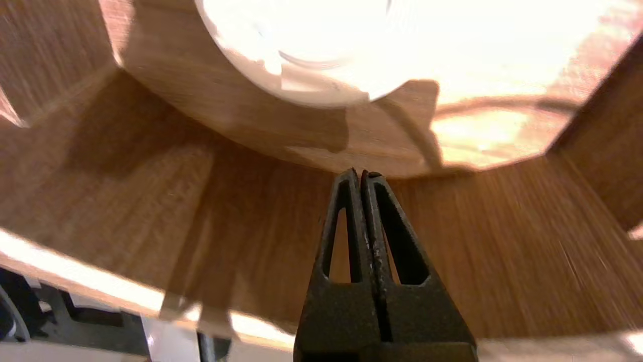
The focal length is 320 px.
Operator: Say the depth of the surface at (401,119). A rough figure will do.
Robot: 19 centimetres
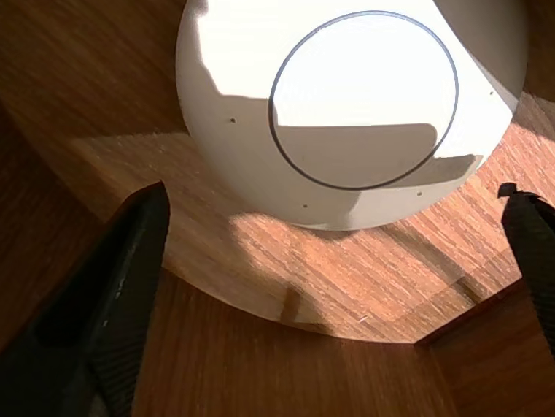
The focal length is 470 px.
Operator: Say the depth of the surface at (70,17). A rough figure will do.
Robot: 15 centimetres
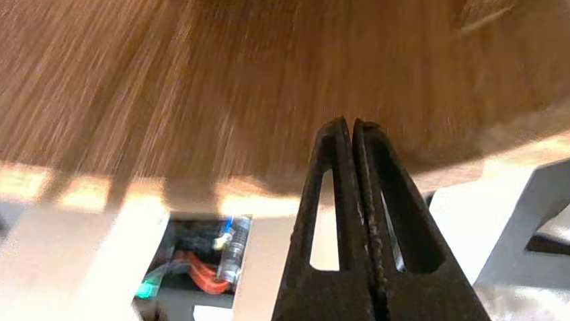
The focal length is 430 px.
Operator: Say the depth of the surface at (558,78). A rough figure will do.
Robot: 10 centimetres
